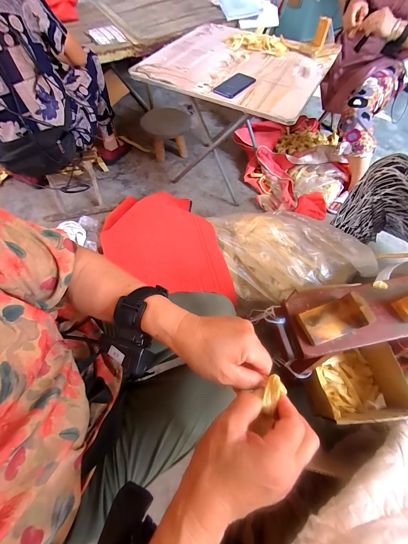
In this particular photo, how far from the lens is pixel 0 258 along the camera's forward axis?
0.686 feet

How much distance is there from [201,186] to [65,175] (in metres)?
0.681

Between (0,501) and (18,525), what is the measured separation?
3.6cm

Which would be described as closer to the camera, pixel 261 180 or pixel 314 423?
pixel 314 423

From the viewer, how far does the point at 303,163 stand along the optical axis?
1.119m

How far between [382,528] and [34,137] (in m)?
1.207

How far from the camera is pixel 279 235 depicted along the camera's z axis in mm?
824

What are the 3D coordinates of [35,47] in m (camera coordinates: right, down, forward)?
(-0.472, -0.629, 0.621)

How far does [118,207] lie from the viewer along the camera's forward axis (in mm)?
1059

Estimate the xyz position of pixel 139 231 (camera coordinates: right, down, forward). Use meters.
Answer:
(-0.256, -0.162, 0.882)

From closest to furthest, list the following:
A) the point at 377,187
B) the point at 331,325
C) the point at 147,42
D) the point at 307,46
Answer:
the point at 331,325
the point at 377,187
the point at 307,46
the point at 147,42

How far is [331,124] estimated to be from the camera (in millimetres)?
1478

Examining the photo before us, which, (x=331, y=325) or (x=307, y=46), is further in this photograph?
(x=307, y=46)

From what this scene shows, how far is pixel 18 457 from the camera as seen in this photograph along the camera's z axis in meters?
0.177

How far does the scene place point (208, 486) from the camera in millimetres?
175

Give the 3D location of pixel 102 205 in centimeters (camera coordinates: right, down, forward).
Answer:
(-49.0, -32.2, 107.4)

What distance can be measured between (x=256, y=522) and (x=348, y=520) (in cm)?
30.0

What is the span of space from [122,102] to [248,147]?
872mm

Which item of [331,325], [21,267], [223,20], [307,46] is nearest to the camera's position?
[21,267]

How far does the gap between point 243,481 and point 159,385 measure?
22.1cm

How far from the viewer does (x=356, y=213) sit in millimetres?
801

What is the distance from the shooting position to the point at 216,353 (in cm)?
22.3
